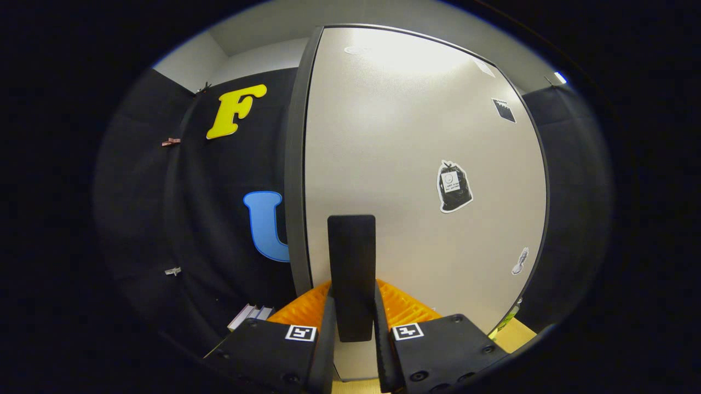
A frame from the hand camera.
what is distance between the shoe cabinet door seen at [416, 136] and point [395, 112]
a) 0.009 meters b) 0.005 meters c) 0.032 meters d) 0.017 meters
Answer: c) 0.032 meters
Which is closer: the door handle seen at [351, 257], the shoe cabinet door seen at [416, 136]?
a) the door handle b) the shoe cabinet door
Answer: a) the door handle
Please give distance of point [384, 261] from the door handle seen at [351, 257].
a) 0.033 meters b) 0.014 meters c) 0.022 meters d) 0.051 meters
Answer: d) 0.051 meters
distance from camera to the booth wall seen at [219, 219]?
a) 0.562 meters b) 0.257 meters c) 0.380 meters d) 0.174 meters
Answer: a) 0.562 meters
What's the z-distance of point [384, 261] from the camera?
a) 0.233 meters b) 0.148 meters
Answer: b) 0.148 meters
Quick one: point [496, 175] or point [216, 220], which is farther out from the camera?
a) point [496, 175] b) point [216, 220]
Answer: b) point [216, 220]
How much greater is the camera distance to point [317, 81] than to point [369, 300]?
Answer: 0.026 meters
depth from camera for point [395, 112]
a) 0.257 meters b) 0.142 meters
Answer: b) 0.142 meters
